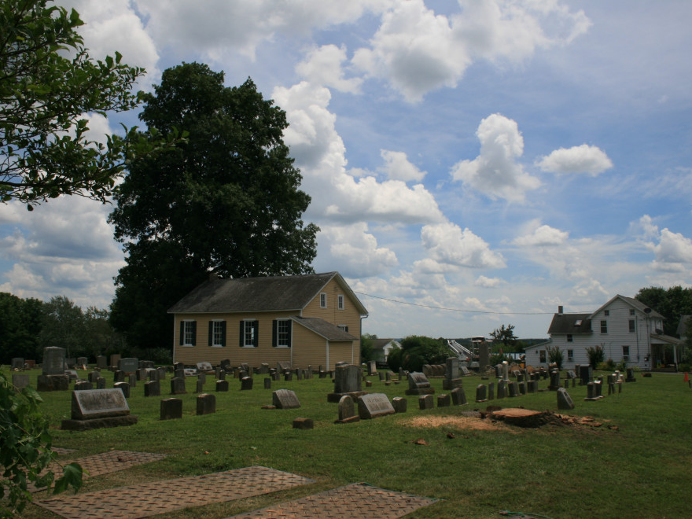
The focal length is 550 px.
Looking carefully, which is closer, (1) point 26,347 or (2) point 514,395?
(2) point 514,395

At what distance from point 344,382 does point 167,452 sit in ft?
26.8

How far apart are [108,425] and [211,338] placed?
23.9 m

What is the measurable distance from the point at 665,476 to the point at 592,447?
5.48 ft

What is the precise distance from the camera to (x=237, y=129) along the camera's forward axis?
36729 millimetres

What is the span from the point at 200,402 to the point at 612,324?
157ft

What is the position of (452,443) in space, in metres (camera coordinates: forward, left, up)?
(9.36, -1.80, -3.10)

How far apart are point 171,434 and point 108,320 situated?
3493cm

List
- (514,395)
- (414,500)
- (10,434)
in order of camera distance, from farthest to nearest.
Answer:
(514,395) > (414,500) > (10,434)

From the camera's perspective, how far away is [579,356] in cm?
5276

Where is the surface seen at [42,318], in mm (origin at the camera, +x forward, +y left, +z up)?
(47216, 26014, -5024)

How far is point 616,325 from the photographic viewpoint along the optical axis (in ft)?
168

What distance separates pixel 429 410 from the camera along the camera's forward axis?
13140 mm

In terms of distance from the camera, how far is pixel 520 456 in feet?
28.0

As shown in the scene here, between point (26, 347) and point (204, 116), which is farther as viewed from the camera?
point (26, 347)

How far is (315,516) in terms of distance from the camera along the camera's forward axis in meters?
5.52

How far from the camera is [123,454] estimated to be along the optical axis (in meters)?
8.08

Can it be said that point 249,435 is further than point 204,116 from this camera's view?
No

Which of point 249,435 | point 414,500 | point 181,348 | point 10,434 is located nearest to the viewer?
point 10,434

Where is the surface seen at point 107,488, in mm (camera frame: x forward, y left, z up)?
(6304, 2733, -2623)

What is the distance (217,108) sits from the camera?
125ft

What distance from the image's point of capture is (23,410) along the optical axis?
3.38 metres

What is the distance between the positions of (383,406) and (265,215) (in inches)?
1056
